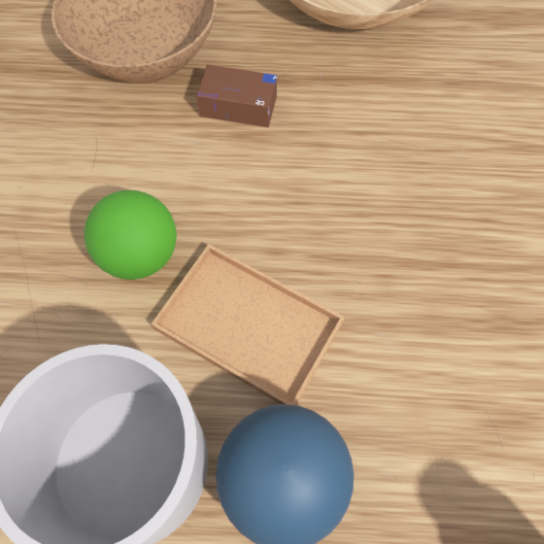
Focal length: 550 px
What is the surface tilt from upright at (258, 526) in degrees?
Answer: 39
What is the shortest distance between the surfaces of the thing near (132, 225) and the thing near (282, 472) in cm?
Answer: 10
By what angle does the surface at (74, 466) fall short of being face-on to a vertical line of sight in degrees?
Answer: 0
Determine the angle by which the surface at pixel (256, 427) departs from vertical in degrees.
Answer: 47
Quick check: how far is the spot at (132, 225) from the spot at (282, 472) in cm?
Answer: 15
